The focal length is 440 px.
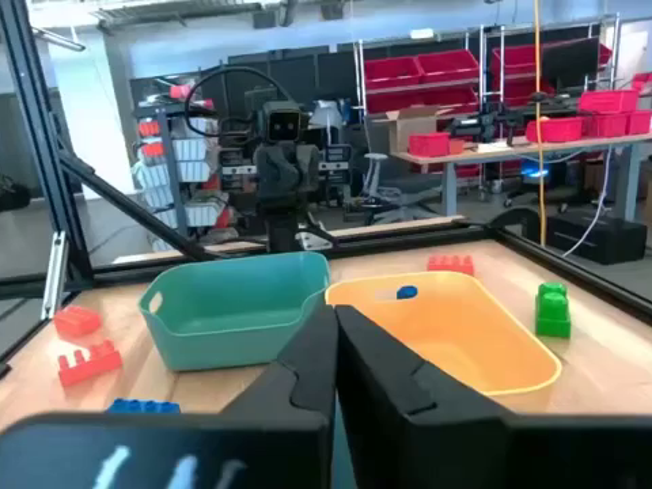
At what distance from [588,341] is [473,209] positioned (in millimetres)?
3607

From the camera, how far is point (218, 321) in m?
0.541

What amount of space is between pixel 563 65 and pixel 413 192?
6.433 feet

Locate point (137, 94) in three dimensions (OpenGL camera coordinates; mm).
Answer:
(-2019, 1610, -4521)

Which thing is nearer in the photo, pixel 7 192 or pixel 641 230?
pixel 7 192

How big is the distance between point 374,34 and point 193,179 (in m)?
2.886

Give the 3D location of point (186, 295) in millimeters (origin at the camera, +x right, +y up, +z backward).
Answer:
(-174, -63, -532)

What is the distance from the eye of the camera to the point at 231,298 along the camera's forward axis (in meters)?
0.545

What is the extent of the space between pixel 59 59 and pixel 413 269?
505.3 centimetres

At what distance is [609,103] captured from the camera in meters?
2.606

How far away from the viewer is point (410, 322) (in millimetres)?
449

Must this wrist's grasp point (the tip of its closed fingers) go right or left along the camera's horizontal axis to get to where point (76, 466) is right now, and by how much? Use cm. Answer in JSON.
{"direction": "left", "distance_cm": 2.1}

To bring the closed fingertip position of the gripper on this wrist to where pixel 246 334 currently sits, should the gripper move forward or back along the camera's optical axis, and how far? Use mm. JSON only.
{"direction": "forward", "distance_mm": 312}

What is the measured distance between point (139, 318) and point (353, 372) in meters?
0.568

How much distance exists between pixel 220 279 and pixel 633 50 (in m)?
5.638

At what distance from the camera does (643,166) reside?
11.806 ft

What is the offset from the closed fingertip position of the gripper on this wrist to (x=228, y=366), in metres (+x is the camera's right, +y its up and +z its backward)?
(-0.101, -0.105, -0.329)

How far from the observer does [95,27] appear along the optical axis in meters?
4.313

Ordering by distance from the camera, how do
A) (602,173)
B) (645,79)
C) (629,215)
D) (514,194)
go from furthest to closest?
1. (514,194)
2. (602,173)
3. (645,79)
4. (629,215)

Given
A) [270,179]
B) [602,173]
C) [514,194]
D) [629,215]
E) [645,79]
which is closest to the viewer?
[270,179]

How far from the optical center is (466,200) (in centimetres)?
435.3

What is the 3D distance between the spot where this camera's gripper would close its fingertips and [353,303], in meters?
0.338

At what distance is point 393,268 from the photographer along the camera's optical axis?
0.687m

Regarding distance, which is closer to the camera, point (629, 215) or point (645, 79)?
point (629, 215)

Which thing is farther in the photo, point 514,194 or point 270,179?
point 514,194

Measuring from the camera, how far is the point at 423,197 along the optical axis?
377.0cm

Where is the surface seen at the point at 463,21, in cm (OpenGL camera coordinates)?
(140.8, 229.9, -460.0)
